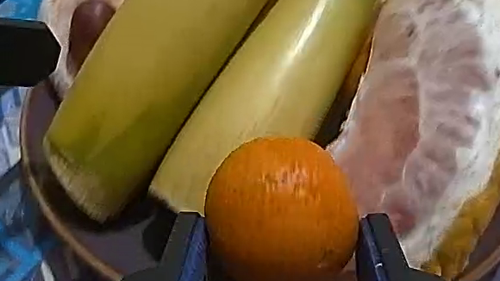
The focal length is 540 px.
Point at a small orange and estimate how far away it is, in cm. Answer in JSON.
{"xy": [279, 211], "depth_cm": 10.7}
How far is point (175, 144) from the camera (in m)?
0.15
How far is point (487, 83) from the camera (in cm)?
13.1
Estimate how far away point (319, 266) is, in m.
0.11
